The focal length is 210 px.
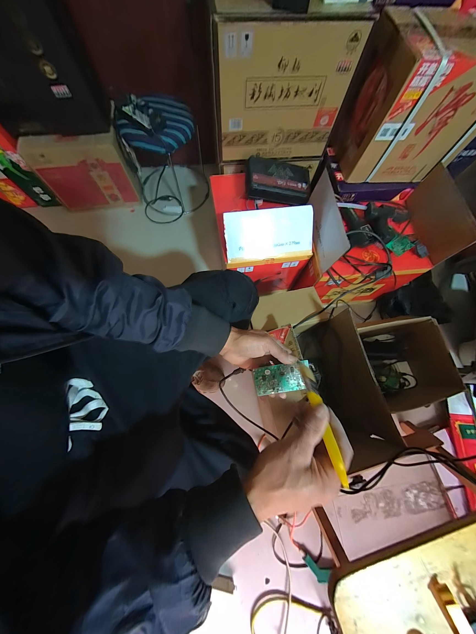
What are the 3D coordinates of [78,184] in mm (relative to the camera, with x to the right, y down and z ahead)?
(-681, -567, 889)

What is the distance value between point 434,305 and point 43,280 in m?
1.156

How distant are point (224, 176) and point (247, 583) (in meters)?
1.322

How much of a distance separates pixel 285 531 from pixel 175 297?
0.834 meters

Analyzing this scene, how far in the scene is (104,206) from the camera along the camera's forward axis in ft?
3.235

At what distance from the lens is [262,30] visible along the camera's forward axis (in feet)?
1.525

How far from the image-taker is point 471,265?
832mm

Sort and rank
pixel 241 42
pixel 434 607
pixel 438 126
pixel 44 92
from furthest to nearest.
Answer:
pixel 44 92, pixel 438 126, pixel 241 42, pixel 434 607

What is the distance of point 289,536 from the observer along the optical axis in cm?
66.7

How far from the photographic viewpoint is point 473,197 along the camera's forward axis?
3.457ft

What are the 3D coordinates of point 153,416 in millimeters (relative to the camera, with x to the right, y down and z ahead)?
(-147, 174, 364)

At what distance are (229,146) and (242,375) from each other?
0.835 metres

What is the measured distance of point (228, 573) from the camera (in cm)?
63.9

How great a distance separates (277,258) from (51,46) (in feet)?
2.792

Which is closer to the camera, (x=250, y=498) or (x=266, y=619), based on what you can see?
(x=250, y=498)

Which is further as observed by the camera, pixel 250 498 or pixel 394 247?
pixel 394 247

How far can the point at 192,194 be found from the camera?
3.534 ft

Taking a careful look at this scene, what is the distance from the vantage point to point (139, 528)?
0.218 m

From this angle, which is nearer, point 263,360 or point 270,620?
point 263,360

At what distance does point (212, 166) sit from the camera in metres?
1.156

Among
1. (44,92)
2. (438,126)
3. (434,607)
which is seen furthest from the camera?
(44,92)

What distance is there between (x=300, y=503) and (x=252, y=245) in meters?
0.595

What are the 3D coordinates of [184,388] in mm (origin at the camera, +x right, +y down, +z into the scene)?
(-101, 135, 395)
